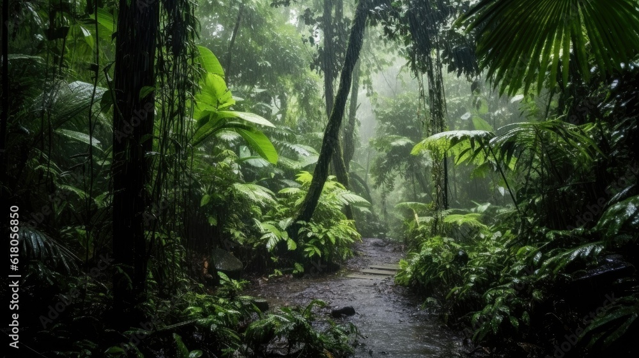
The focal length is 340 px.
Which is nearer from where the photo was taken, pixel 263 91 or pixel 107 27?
pixel 107 27

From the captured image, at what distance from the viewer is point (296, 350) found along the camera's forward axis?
280 centimetres

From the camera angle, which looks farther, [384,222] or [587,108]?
[384,222]

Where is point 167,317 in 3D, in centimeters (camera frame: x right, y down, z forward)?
(-116, 105, 259)

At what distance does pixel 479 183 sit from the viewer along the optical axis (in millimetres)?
17578

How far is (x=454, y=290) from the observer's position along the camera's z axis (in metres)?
3.69

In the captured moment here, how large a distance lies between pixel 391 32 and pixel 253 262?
16.7 feet

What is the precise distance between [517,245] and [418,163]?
13.1 meters

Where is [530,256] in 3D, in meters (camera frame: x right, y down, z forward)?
(1.97, 0.73, 3.19)

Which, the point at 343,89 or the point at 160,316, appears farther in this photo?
the point at 343,89

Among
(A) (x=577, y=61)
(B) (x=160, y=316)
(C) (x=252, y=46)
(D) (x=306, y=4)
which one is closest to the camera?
(A) (x=577, y=61)

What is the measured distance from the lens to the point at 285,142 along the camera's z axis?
32.9ft

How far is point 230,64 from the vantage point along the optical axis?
10367 mm

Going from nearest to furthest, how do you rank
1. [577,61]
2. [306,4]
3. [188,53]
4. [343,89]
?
[577,61]
[188,53]
[343,89]
[306,4]

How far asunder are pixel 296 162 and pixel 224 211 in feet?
13.3

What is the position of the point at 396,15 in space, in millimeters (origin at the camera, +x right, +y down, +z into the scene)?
(1440, -3053, 6387)

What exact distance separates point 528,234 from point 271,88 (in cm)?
965

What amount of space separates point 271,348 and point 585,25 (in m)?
3.14

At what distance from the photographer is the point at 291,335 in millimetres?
2721

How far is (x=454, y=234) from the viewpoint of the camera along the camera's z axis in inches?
302

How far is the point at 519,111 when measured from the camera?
52.6 feet

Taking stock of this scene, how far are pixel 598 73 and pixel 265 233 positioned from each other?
16.1ft

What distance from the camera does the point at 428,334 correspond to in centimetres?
343
